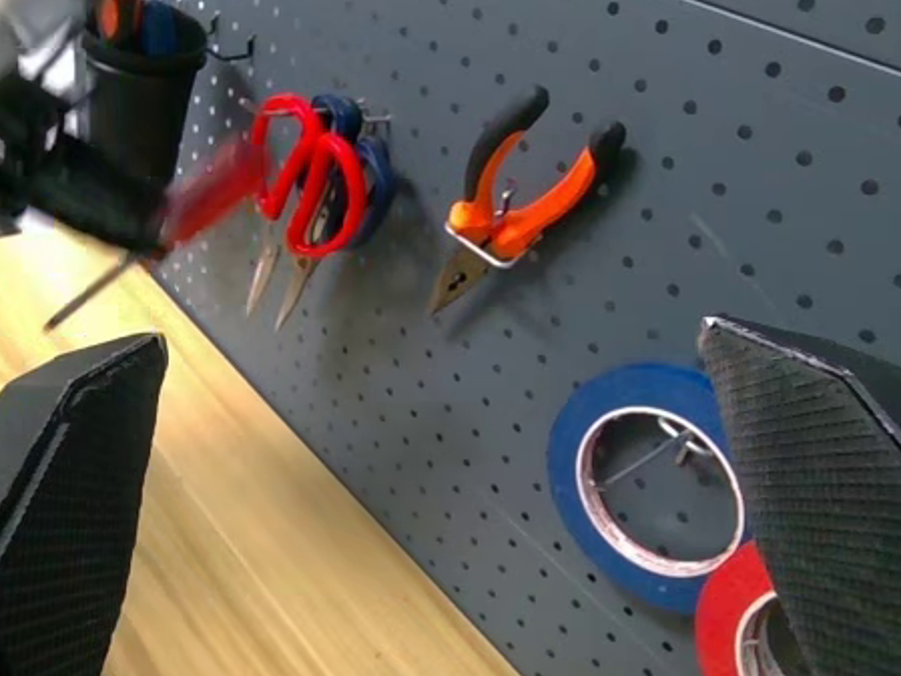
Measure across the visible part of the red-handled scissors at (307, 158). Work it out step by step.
Actual size ~ 9.1 cm
Endpoints: (300, 96), (318, 257)
Size in the image = sqrt((318 - 300)**2 + (257 - 96)**2) = 162 px
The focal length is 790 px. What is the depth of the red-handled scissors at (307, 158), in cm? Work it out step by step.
Distance from the camera = focal length * actual size / size in the image = 790 * 9.1 / 162 = 44.4 cm
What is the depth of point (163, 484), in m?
0.568
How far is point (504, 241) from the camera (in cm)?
37.9
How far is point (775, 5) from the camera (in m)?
0.287
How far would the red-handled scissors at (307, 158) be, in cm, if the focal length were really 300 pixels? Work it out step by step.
Distance from the camera = focal length * actual size / size in the image = 300 * 9.1 / 162 = 16.9 cm
